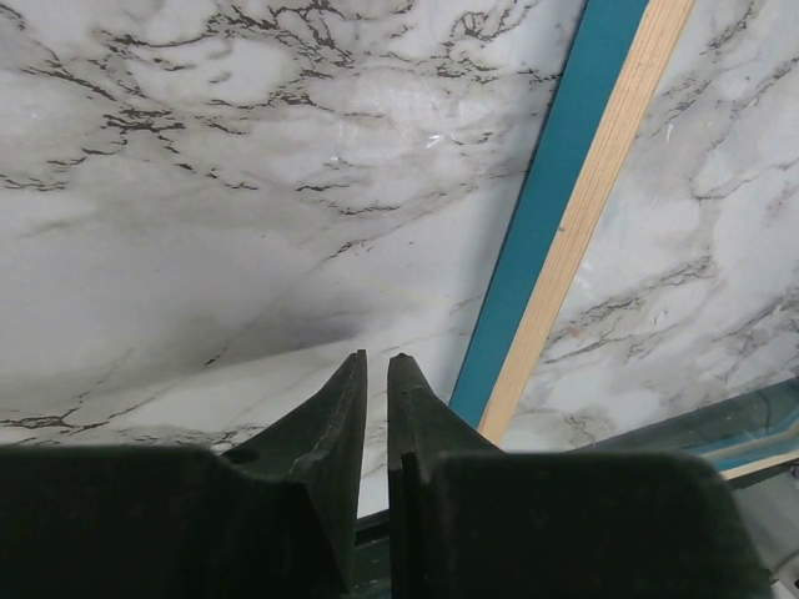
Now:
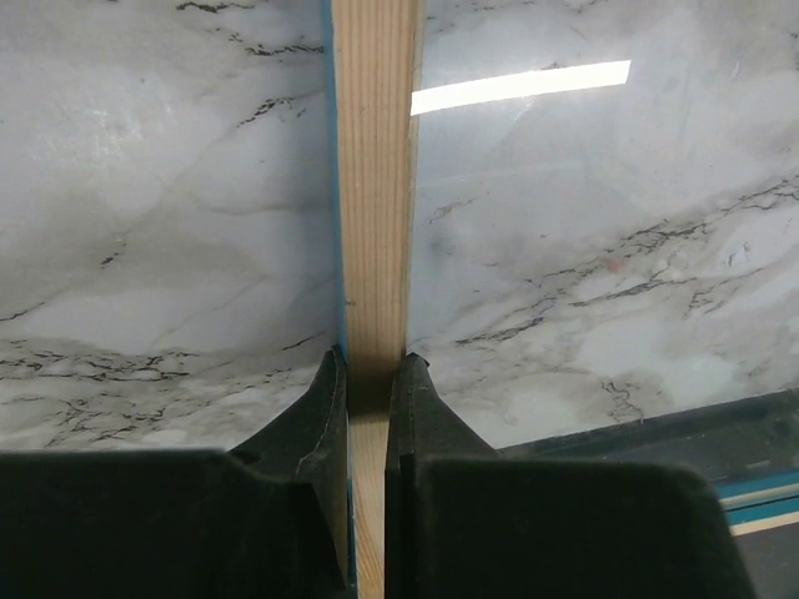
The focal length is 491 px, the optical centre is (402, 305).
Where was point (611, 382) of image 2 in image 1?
[571, 416]
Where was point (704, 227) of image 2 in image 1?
[637, 300]
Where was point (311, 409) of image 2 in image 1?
on the gripper
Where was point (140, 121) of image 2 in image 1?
[256, 263]
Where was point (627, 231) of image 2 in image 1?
[585, 307]
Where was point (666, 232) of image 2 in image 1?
[611, 306]
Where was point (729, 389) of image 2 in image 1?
[657, 413]
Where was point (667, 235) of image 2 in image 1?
[612, 308]
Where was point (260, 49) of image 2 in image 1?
[348, 211]
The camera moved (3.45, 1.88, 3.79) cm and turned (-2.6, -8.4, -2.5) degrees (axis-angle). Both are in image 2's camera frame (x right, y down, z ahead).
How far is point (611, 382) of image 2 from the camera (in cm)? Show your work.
Same point in image 1: (571, 416)
Lens distortion: small
Without the rotation = (571, 416) rotated by (2.6, 8.4, 2.5) degrees = (649, 408)
Shift in x = 649 - 611 = 38 px
Pixels from centre = 649 - 402 = 247 px
Depth = (focal length · move right - pixels from centre · move ahead) / shift = (491 · 3.45 - 247 · 3.79) / 38 = (1693.95 - 936.13) / 38 = 757.82 / 38 = 19.9 cm
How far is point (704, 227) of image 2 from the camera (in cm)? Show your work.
Same point in image 1: (637, 300)
Lens distortion: small
Without the rotation = (637, 300) rotated by (2.6, 8.4, 2.5) degrees = (734, 289)
Shift in y = 289 - 227 = 62 px
Pixels from centre = 289 - 305 = -16 px
Depth = (focal length · move down - pixels from centre · move ahead) / shift = (491 · 1.88 - (-16) · 3.79) / 62 = (923.08 - (-60.64)) / 62 = 983.72 / 62 = 15.9 cm
